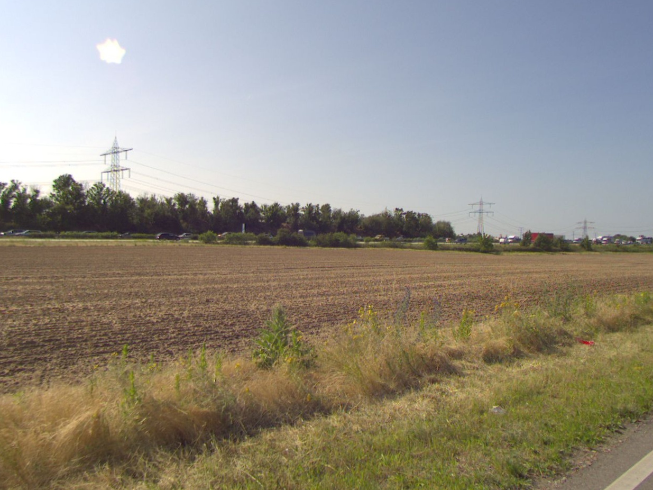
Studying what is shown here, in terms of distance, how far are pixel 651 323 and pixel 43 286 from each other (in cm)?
1761

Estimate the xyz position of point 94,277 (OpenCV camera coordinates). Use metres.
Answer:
(-10.27, 1.40, 22.41)

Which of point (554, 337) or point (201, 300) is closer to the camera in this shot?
point (554, 337)

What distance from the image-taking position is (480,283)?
23.0 meters

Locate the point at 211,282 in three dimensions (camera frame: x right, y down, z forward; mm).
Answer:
(-4668, 1468, 20929)

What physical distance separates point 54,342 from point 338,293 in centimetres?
1062

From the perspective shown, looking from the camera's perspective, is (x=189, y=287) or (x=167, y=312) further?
(x=189, y=287)

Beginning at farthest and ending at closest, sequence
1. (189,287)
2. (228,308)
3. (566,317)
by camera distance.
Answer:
1. (189,287)
2. (228,308)
3. (566,317)

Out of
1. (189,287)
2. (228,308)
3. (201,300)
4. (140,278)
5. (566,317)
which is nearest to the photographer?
(566,317)

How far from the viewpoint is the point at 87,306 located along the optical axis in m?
12.8

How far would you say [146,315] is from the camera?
11.4 metres

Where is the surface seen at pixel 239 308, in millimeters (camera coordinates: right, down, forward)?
(-2218, 1554, 13175)

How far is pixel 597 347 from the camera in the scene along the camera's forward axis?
8588 mm

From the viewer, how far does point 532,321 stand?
8423 mm

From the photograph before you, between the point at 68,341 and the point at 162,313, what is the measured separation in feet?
10.4

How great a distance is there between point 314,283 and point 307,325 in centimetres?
1037

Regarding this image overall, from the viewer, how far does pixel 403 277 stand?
2607cm

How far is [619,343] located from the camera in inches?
354

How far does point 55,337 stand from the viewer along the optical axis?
8.77 metres

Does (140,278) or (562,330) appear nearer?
(562,330)

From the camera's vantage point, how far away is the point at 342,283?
2165 centimetres

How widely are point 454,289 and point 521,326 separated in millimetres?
11514

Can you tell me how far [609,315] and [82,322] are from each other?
34.5ft
